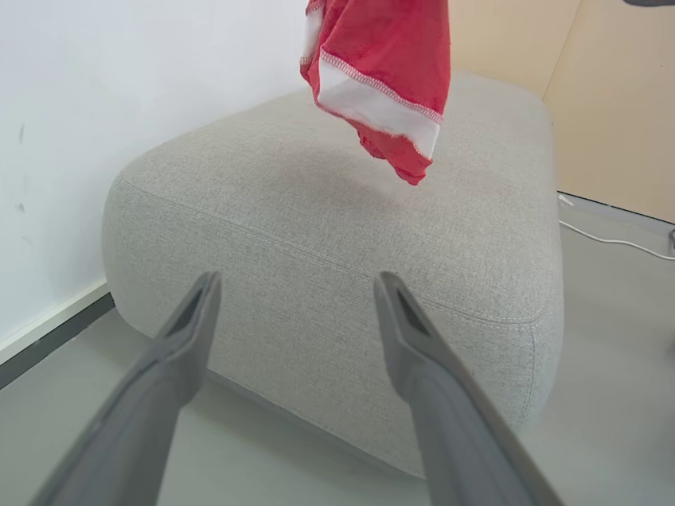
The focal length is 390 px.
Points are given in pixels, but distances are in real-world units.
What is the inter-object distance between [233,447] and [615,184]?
145.4 centimetres

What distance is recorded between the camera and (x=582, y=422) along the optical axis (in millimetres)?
655

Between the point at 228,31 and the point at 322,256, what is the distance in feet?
1.91

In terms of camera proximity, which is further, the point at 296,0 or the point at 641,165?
the point at 641,165

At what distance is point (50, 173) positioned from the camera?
48.8 cm

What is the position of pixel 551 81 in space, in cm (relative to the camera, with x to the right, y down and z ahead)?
(66.8, -53.8, 128.0)

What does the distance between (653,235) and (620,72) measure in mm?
514

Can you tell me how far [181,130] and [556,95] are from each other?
1.18m

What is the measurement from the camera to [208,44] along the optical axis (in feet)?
2.27

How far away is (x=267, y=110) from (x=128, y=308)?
0.38 metres

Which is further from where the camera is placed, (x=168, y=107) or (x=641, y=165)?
(x=641, y=165)

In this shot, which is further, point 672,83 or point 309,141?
point 672,83

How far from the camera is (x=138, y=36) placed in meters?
0.55

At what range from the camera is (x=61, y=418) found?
48.9 centimetres

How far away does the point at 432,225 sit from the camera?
1.344ft

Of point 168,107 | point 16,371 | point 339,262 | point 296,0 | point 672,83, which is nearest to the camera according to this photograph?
point 339,262

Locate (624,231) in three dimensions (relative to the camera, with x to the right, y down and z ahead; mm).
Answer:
(899, -65, 1282)

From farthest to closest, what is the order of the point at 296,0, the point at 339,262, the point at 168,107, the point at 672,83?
1. the point at 672,83
2. the point at 296,0
3. the point at 168,107
4. the point at 339,262

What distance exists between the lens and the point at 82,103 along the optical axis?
0.50 metres

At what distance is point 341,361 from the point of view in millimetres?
386

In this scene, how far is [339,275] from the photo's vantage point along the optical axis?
0.38 meters

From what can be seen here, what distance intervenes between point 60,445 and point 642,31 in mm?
1656

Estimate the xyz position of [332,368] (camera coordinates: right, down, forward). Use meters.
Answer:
(-0.005, 0.120, 0.395)
